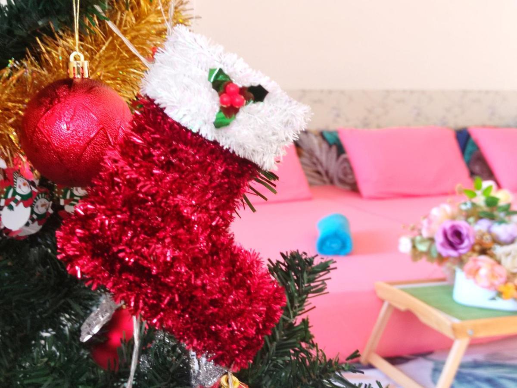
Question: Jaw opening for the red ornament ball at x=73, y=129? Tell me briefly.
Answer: I'd put it at 8.4 centimeters.

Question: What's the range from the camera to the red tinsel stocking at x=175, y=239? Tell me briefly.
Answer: Close to 54.2 centimeters.

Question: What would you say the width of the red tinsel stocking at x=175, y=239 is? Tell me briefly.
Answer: roughly 14.5 centimeters

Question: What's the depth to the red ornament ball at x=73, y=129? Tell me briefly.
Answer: Depth: 57.2 centimeters.

